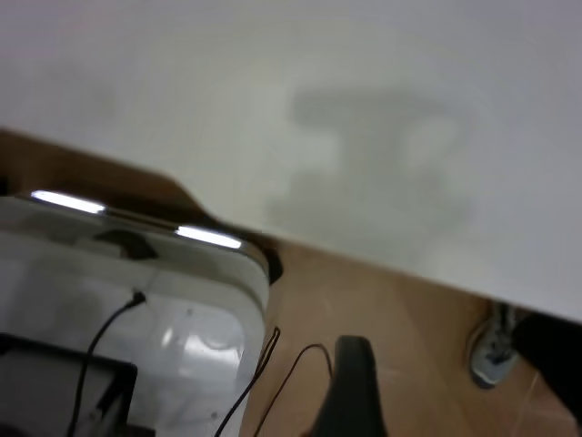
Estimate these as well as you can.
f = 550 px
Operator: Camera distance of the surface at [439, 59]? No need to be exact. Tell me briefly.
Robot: The z-distance from the camera to the surface at [439, 59] is 0.4 meters.
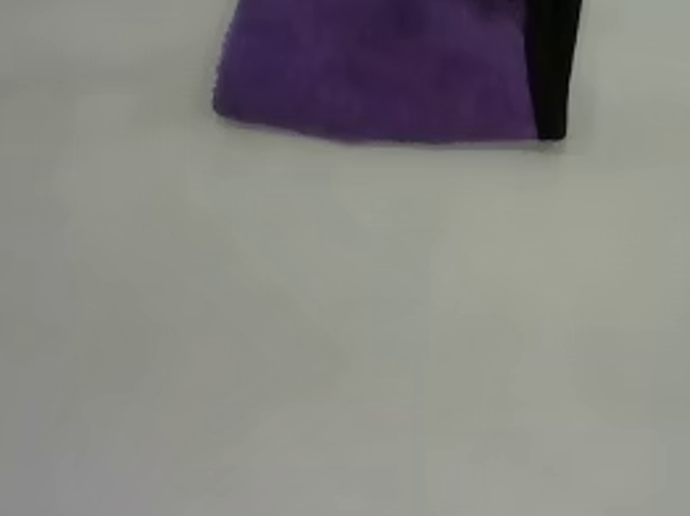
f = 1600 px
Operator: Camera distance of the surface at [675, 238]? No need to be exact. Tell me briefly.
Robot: The z-distance from the camera to the surface at [675, 238] is 0.5 meters.
